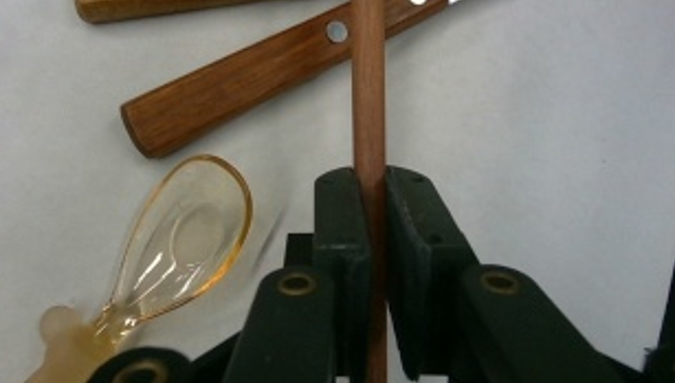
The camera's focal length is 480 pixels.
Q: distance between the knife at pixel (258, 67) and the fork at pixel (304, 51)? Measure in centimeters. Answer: 1.3
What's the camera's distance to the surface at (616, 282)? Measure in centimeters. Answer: 13.4
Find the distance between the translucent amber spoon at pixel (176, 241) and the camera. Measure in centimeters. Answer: 12.7
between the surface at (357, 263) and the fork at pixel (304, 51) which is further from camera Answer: fork at pixel (304, 51)
